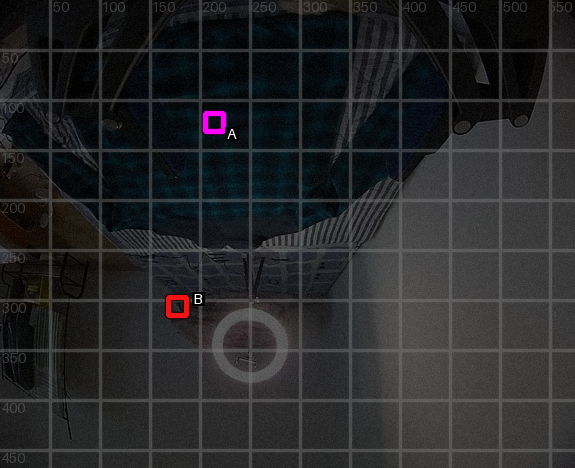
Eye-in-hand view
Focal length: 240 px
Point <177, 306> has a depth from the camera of 54.5in.
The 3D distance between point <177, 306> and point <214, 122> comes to 52.0in.
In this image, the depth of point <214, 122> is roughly 15.2in.
